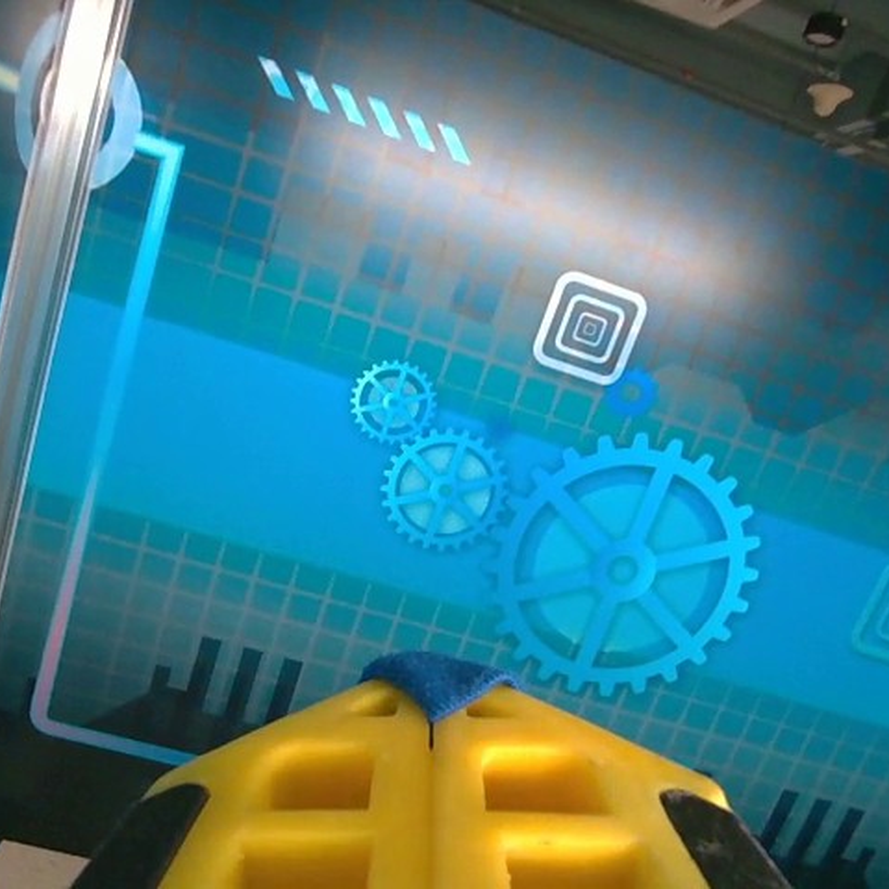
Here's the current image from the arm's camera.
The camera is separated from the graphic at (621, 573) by 74.2 centimetres.
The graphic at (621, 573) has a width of 27.6 centimetres.
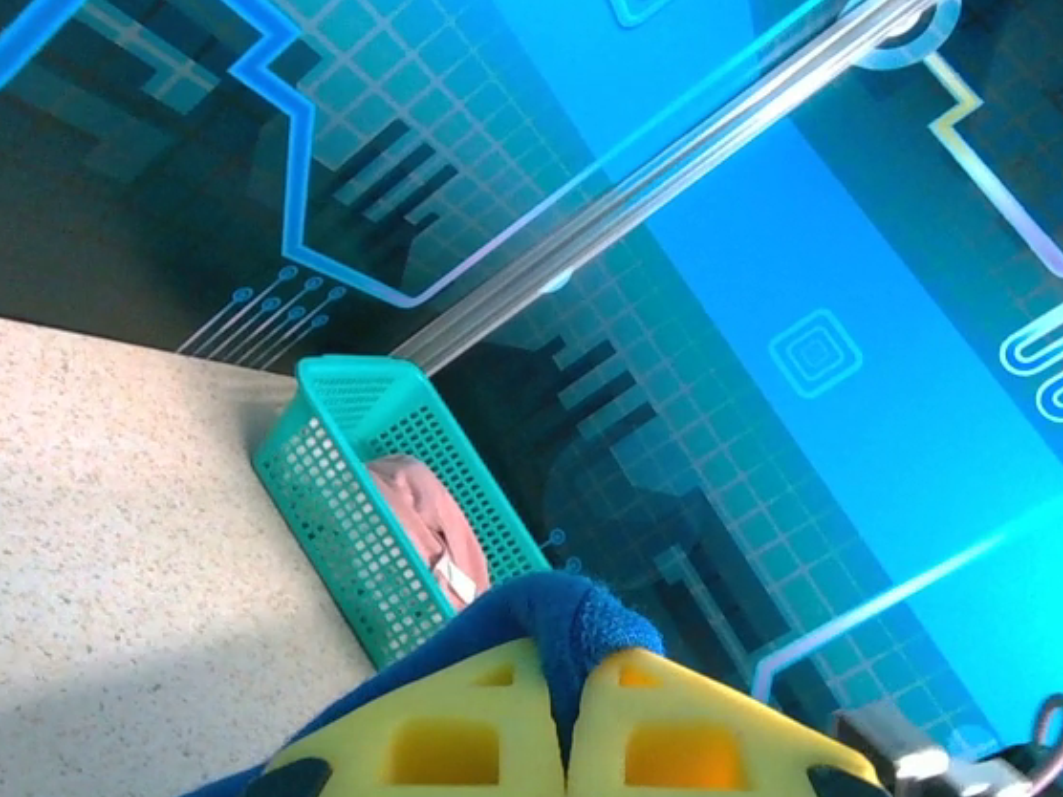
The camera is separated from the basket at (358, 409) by 79.7 centimetres.
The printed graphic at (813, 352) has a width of 7.5 centimetres.
